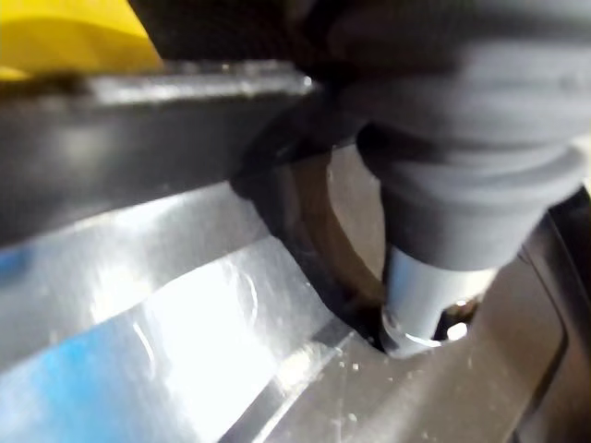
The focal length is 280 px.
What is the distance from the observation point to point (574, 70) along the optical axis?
9.1cm
